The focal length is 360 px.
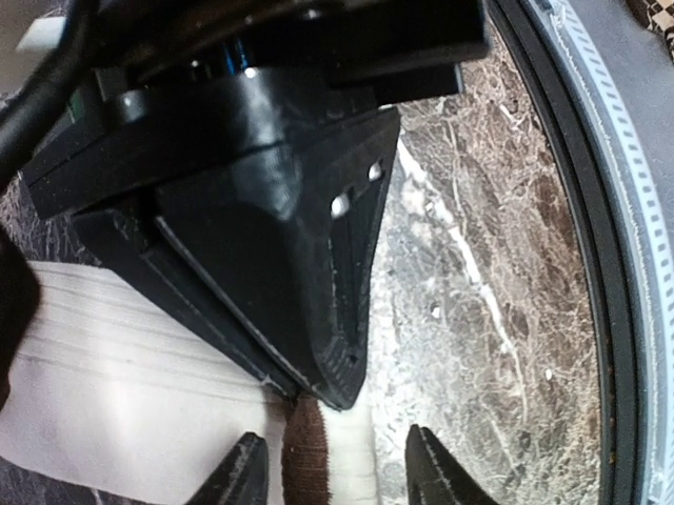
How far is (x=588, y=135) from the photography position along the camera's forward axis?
7.16 inches

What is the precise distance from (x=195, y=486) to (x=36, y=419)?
0.062m

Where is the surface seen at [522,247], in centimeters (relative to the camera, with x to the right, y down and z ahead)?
(8.9, -0.3, 14.9)

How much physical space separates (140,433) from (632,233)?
0.276m

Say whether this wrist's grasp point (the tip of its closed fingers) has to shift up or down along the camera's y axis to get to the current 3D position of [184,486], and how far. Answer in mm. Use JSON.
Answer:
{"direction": "down", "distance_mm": 25}

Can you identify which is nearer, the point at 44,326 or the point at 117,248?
the point at 117,248

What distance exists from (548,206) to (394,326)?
0.105m

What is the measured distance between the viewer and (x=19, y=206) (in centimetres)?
10.0

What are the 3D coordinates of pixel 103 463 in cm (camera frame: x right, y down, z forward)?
(-7.7, 7.2, 9.3)

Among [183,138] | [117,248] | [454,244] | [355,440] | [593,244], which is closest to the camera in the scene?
[183,138]

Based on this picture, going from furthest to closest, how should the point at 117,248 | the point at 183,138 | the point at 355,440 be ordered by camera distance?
the point at 355,440, the point at 117,248, the point at 183,138

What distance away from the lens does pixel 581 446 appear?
140mm

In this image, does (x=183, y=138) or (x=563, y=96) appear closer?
(x=183, y=138)

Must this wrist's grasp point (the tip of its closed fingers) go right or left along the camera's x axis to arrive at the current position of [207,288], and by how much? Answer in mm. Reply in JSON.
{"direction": "left", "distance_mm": 27}

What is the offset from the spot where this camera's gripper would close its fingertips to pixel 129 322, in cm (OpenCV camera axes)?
(-6.8, -3.2, 1.2)

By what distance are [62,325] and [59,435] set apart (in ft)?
0.129

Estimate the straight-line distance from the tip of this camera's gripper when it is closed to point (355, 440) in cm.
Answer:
0.6

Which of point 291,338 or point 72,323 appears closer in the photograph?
point 291,338

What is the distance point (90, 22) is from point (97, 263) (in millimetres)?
88

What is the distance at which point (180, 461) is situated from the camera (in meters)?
0.100

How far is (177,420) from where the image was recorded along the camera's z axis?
10.3 centimetres

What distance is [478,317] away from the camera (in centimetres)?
13.6

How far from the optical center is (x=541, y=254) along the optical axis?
0.496 ft

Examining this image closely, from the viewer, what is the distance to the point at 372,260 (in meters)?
0.095

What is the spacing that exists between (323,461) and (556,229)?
15.2cm

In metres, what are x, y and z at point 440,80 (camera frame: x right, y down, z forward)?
(0.024, -0.037, 0.069)

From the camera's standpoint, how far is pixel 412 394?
0.124 metres
